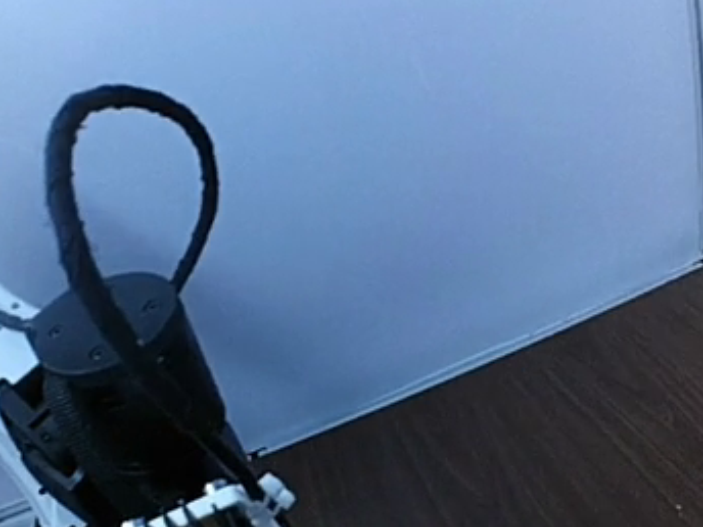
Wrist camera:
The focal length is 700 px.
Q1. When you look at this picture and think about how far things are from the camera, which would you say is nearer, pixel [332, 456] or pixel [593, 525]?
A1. pixel [593, 525]

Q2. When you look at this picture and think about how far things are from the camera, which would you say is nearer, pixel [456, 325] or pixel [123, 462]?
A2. pixel [123, 462]

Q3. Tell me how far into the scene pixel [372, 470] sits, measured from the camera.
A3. about 65.6 cm

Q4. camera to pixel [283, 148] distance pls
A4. about 64.0 cm

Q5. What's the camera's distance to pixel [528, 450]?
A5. about 62.3 cm

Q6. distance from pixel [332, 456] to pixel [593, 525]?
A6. about 27.5 cm

